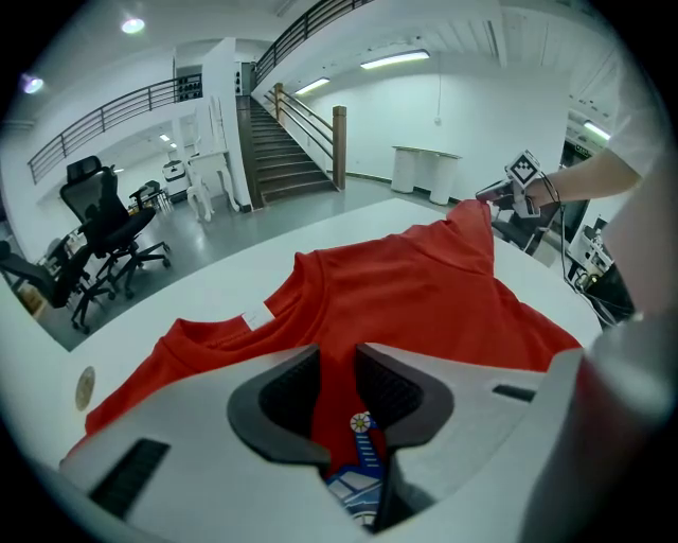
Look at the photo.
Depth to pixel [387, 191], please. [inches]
roughly 100.2 inches
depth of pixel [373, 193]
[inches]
roughly 93.8 inches
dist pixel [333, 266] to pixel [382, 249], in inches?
roughly 2.3 inches
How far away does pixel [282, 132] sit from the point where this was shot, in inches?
roughly 103.5 inches
